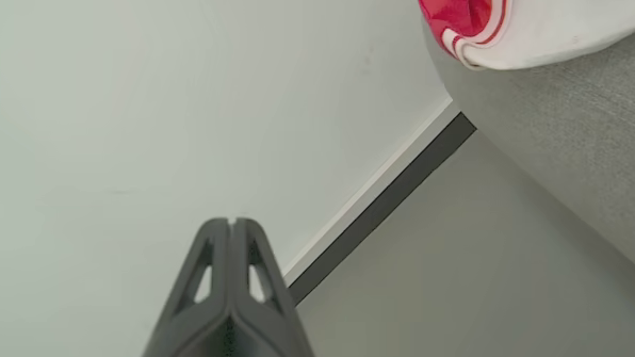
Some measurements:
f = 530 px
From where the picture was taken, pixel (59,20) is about 60.1 cm away.
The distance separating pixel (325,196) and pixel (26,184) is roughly 43.8 cm.
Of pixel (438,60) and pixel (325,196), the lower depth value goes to pixel (438,60).
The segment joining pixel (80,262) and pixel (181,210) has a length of 18.5 cm.
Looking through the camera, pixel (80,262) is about 76.5 cm away.
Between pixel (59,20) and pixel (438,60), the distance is 44.6 cm.
